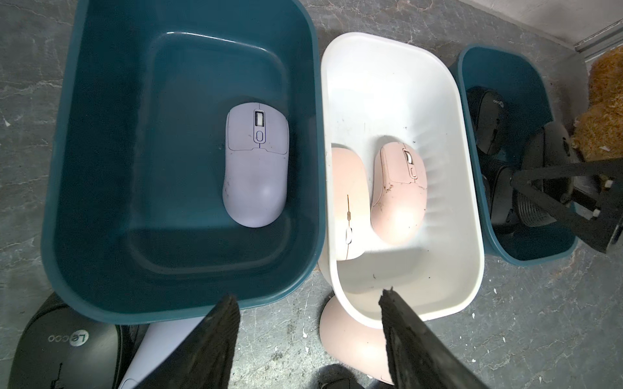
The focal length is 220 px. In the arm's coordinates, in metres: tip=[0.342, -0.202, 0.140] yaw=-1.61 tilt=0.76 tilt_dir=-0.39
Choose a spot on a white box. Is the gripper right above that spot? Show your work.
White box: pixel (468, 235)
Spot straight below the gripper: (284, 284)
Offset right in the image ≈ 0.186 m
Offset up in the image ≈ 0.031 m
Image right, in the arm's axes = (cos(yaw), sin(yaw)) = (cos(-1.61), sin(-1.61)) = (-0.039, -0.999)
Image up, in the arm's axes = (-sin(yaw), cos(yaw)) = (0.999, -0.039)
Move = offset right · image right + offset up · image up = 0.186 · (-0.039, -0.999) + 0.031 · (0.999, -0.039) = (0.024, -0.187) m
New position = tip + move = (0.342, -0.202) + (0.024, -0.187) = (0.366, -0.389) m
Distance to move = √(0.024² + (-0.187)²) = 0.189 m
Lined up (within 0.02 m)? 0.189 ≥ 0.02, so no
